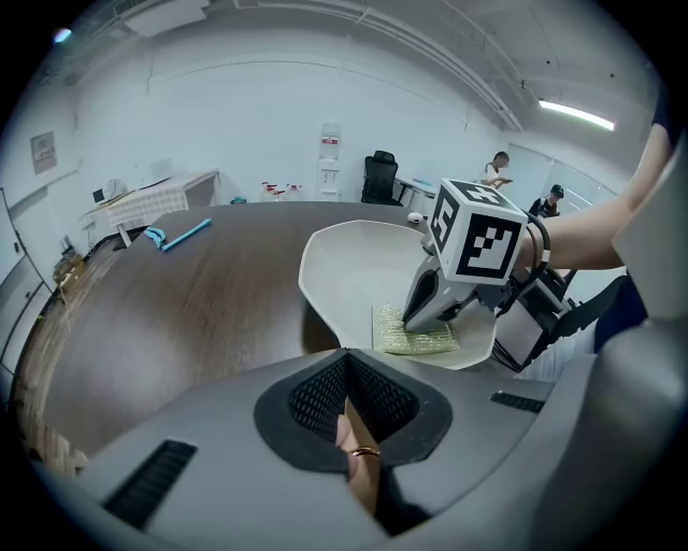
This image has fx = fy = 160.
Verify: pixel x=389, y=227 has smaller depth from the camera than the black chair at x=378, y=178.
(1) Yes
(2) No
(1) Yes
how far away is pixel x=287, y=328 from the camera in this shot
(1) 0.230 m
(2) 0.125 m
(1) 0.230 m
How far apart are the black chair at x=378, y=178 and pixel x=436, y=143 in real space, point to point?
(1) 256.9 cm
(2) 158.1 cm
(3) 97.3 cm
(2) 158.1 cm
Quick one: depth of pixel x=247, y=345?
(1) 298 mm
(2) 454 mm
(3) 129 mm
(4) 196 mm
(4) 196 mm
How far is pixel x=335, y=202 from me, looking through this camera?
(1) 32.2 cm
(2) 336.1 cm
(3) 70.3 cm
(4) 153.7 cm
(3) 70.3 cm
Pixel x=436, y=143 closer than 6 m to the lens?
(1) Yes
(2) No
(1) Yes
